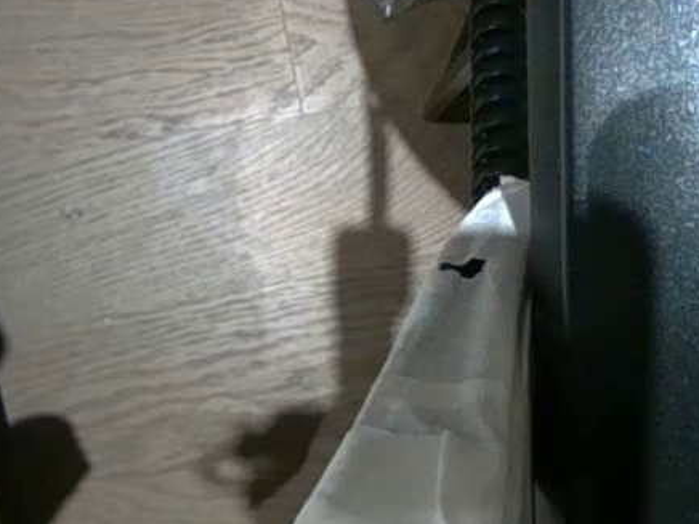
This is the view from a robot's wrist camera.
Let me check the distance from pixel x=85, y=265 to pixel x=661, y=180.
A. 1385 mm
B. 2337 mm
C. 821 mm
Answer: C.
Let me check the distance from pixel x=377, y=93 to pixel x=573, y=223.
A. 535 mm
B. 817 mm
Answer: B.
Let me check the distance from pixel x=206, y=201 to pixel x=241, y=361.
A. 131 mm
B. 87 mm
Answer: A.
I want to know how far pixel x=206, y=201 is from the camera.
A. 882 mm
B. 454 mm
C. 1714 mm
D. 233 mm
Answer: A.
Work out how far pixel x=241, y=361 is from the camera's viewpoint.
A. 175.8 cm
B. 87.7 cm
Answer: B.
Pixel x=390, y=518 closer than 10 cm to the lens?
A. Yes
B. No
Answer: A.
